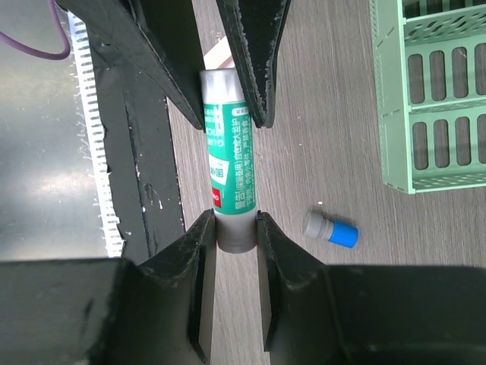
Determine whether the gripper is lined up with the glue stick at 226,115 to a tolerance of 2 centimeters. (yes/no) No.
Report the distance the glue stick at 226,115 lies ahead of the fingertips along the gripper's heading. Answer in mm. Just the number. 11
